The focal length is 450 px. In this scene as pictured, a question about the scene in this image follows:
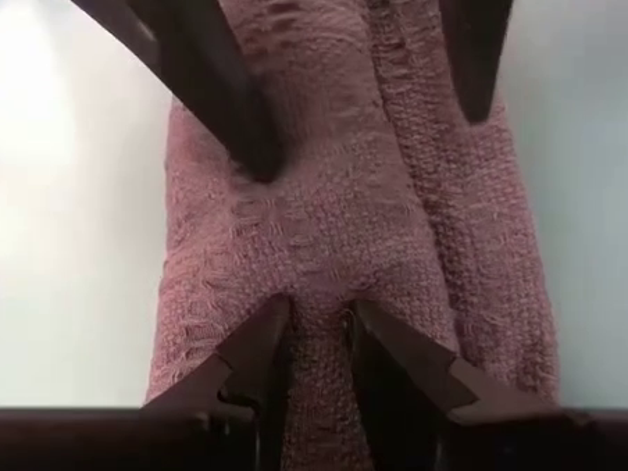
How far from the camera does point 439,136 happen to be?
0.123 m

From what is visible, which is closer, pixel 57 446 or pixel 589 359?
pixel 57 446

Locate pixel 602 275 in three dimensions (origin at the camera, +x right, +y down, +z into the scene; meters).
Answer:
(0.060, 0.008, 0.099)

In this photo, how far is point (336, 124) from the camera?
4.70 inches

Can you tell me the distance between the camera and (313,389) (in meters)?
0.094

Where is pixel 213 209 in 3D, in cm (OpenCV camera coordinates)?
(-2.6, -0.7, 11.4)

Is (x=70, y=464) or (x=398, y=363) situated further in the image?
(x=398, y=363)

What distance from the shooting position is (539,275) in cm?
10.7

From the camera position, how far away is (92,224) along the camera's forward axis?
0.162m

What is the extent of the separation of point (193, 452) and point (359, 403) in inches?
2.79

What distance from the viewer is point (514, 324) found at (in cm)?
10.4

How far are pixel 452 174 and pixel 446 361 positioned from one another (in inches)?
2.36

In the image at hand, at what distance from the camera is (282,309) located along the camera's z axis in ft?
0.314

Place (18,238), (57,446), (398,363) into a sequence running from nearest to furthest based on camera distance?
(57,446)
(398,363)
(18,238)

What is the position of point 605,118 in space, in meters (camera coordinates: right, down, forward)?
(0.065, -0.026, 0.107)

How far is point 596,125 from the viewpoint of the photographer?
10.7 centimetres

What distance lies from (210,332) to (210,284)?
11 mm

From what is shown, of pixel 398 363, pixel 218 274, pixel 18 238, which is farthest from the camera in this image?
pixel 18 238

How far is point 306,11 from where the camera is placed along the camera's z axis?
0.124 metres

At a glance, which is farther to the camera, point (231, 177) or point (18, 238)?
point (18, 238)

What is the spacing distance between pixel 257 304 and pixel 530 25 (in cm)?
9.9

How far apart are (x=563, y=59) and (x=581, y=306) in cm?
6.0
